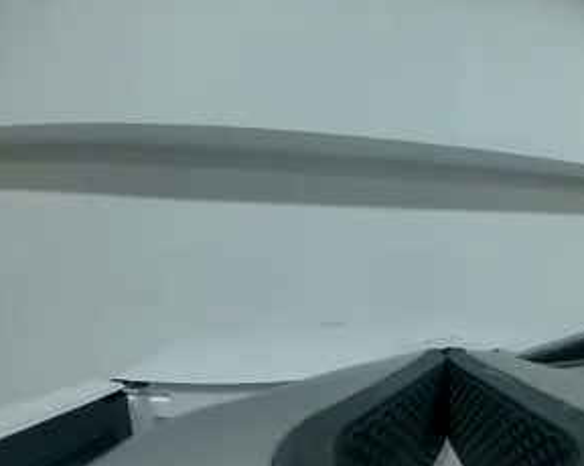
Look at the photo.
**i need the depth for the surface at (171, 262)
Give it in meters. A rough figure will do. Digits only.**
0.85

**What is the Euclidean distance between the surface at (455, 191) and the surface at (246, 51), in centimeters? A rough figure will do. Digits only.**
71

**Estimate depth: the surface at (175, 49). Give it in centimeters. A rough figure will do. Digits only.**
81

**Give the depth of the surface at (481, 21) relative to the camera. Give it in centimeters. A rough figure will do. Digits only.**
77

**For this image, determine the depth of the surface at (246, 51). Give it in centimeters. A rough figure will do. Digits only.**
79

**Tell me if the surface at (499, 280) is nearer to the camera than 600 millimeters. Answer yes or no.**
no

